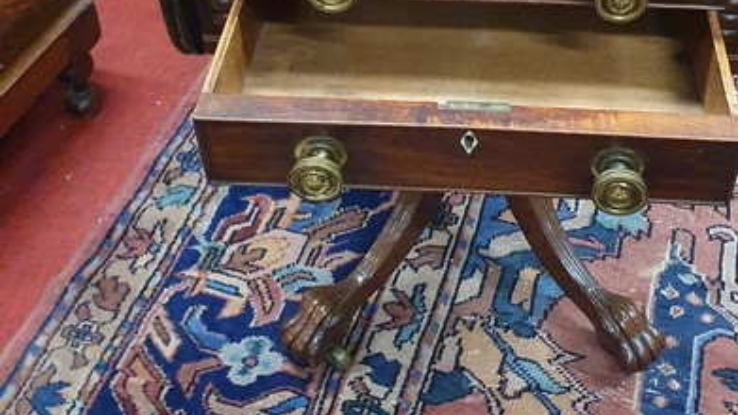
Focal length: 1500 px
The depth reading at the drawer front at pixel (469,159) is 107.5 cm.
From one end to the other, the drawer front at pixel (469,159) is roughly 38.4 cm.
